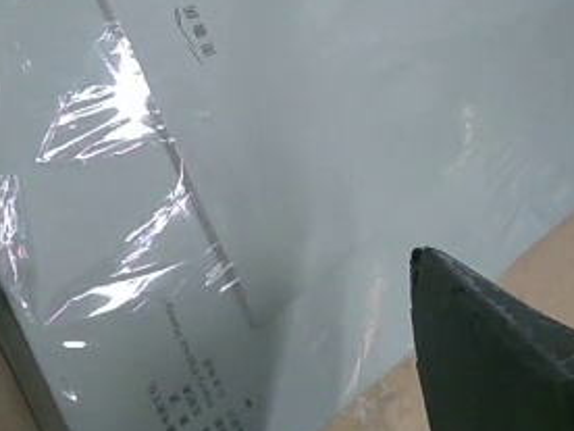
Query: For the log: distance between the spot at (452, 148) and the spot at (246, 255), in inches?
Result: about 3in
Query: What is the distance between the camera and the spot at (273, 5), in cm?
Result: about 17cm
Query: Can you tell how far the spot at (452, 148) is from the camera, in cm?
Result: about 20cm
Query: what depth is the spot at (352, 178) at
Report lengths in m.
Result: about 0.18m
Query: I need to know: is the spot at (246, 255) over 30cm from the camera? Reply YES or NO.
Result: NO
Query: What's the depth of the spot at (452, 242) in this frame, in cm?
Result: about 20cm
